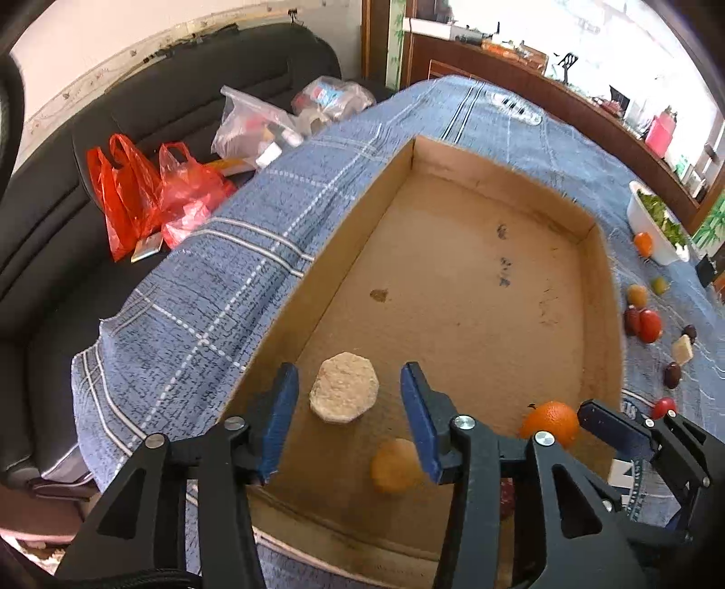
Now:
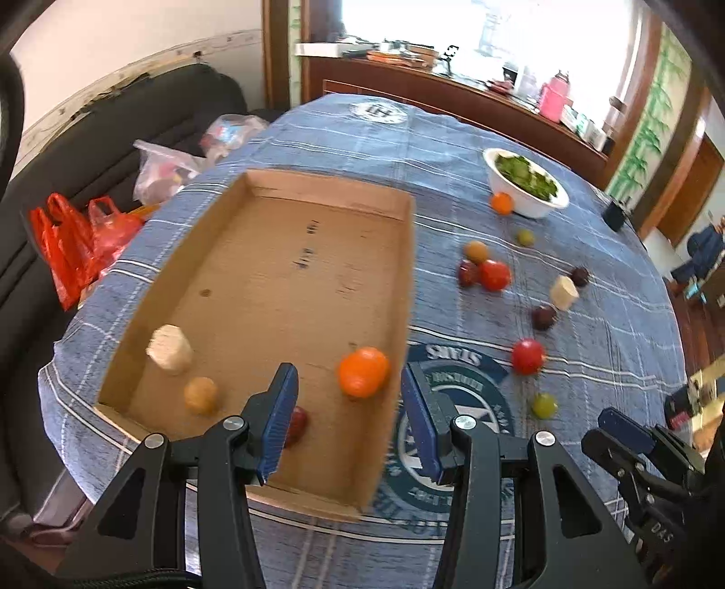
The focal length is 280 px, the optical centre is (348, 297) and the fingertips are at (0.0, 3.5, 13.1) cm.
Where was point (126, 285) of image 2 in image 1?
[235, 259]
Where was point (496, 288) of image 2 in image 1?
[649, 340]
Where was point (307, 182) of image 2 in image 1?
[489, 170]
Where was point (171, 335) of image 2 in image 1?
[358, 373]
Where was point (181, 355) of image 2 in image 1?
[369, 403]
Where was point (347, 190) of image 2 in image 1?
[531, 192]
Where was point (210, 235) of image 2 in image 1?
[376, 212]
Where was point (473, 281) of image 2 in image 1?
[635, 329]
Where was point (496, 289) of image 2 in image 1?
[648, 341]
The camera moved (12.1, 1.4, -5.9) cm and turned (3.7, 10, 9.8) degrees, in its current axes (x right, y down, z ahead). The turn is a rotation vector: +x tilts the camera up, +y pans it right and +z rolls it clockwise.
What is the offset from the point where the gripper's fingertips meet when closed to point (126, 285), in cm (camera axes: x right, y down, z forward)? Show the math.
In image 1: (235, 259)
Lens distortion: too large to triangulate
Estimated depth ≈ 22.3 cm
Right of the camera ≈ -23.1 cm
Down from the camera ≈ -1.2 cm
Offset = (right, down, depth) - fingertips = (-23.1, -1.2, 22.3) - (0.0, 3.5, 13.1) = (-23.1, -4.7, 9.2) cm
Would closing now pinch that exact spot? no
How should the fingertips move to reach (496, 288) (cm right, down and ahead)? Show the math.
In image 1: (649, 340)
Lens distortion: too large to triangulate
Estimated depth ≈ 25.4 cm
Right of the camera ≈ 14.9 cm
Down from the camera ≈ -0.8 cm
Offset = (right, down, depth) - fingertips = (14.9, -0.8, 25.4) - (0.0, 3.5, 13.1) = (14.9, -4.3, 12.3) cm
Would closing now pinch that exact spot? no
